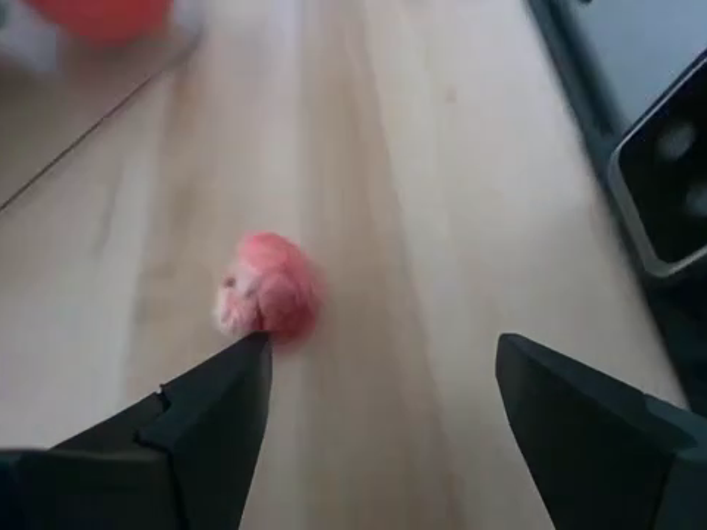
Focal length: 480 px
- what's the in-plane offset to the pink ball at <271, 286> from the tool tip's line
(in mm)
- 26 mm to the left, 15 mm up
